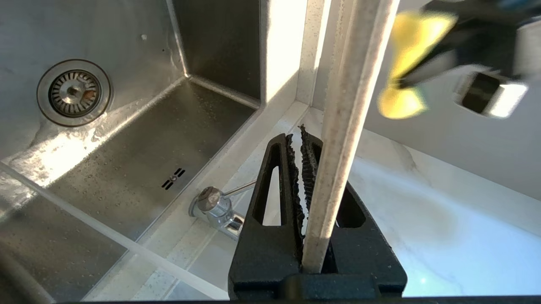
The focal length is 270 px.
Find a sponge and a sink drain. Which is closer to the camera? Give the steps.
Sponge: pixel (419, 30), depth: about 20.8 cm
Sink drain: pixel (74, 87), depth: about 44.6 cm
Compare the depths: 20.8 < 44.6
Closer: sponge
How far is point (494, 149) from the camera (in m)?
0.584
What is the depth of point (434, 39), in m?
0.216
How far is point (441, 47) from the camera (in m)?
0.221
